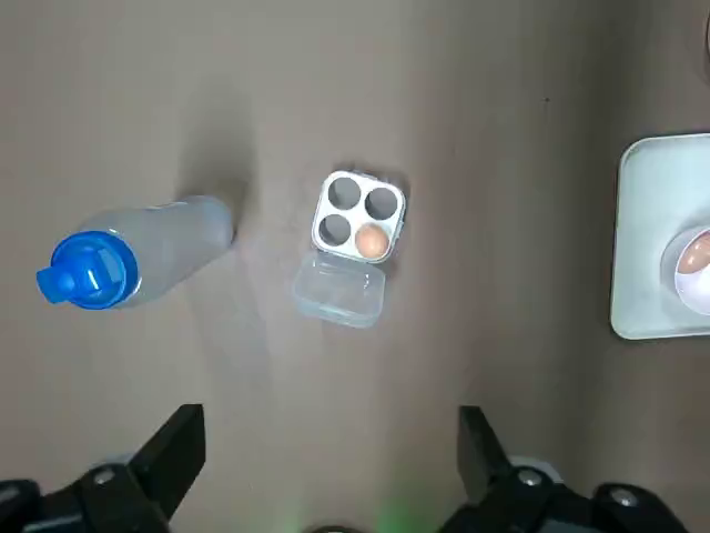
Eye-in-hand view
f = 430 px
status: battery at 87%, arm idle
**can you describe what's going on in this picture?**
a clear bottle with a blue cap is lying on its side, next to a small open container with four round slots and one brown egg in it. on the right there's a pale tray with a white cup on it, partly cut off by the edge of the photo. two black robot parts poke in from the bottom.

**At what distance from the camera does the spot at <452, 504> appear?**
66.4 cm

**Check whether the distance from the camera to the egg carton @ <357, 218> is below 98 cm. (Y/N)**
Y

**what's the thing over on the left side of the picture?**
a bottle lying on its side

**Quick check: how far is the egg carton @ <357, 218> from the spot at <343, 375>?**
23.1 cm

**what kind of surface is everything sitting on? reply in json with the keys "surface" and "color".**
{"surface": "smooth, slightly shiny flat surface", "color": "greyish beige"}

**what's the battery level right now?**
the battery is at 87%.

